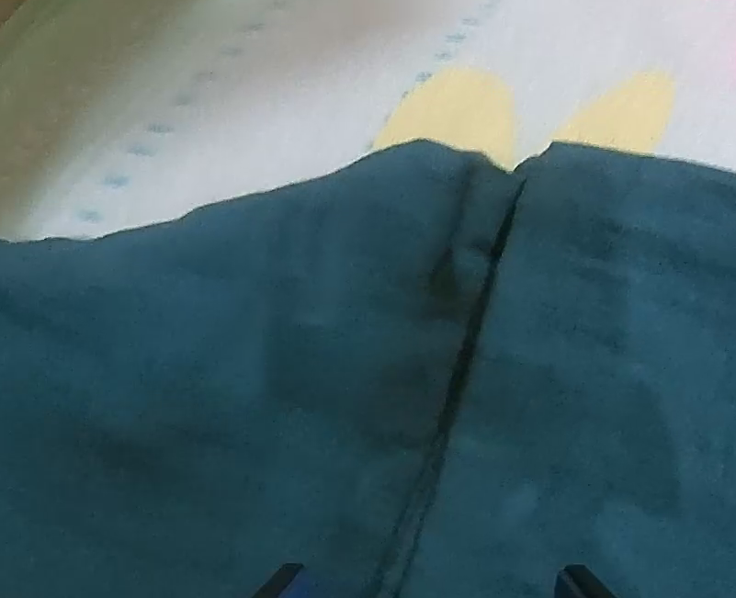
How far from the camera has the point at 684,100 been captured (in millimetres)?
270

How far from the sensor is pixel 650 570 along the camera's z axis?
0.16 m

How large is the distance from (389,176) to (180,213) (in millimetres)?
118

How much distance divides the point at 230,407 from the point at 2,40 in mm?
609

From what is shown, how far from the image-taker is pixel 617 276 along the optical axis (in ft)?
0.65

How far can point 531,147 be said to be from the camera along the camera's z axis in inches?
10.86

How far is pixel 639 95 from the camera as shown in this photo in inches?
10.99

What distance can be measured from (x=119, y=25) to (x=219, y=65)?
0.19 m

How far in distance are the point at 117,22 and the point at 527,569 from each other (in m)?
0.54

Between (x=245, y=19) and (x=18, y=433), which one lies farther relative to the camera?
(x=245, y=19)

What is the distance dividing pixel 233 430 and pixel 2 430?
114 millimetres

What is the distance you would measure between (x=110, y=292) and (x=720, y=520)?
23.9cm

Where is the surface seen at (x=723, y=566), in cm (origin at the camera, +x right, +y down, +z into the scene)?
(9.6, 7.0, 15.8)

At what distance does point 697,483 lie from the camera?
0.17 metres

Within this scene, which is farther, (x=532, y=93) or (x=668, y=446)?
(x=532, y=93)

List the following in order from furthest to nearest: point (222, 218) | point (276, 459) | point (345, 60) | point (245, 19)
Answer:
point (245, 19) > point (345, 60) > point (222, 218) > point (276, 459)

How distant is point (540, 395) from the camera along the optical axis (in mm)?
192

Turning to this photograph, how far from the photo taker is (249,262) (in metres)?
0.25

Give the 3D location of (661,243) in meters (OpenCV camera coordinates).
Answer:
(0.088, -0.019, 0.197)

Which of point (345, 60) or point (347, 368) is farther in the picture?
point (345, 60)

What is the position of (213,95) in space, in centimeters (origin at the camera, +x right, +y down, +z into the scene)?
(-9.0, -12.1, 38.4)

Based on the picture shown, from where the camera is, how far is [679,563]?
162 mm

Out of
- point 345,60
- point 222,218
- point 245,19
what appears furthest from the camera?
point 245,19
